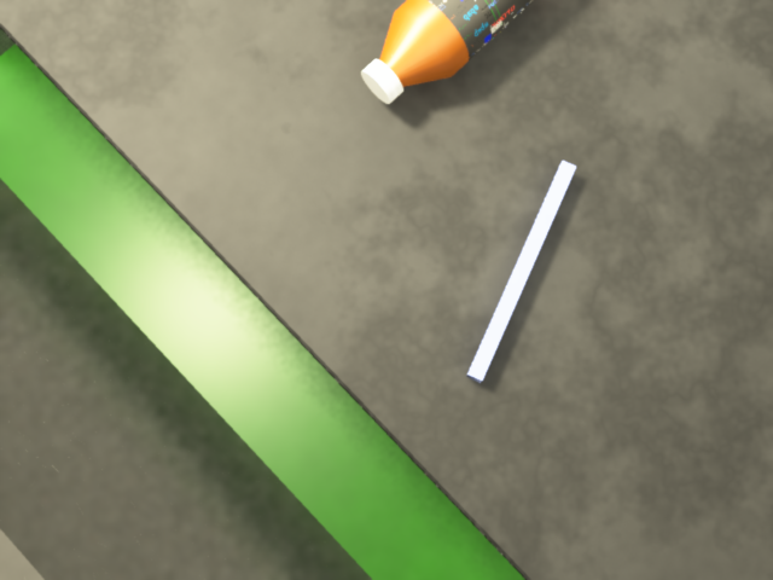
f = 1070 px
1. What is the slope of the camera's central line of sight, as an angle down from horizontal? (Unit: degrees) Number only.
79
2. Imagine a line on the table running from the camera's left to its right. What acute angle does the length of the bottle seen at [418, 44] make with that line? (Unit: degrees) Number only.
44
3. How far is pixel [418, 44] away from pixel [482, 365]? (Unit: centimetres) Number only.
23
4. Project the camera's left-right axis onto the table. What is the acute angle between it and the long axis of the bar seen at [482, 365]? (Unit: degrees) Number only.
66
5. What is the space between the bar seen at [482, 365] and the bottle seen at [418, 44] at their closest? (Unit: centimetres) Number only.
10
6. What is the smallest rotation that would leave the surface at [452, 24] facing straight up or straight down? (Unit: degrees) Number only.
23
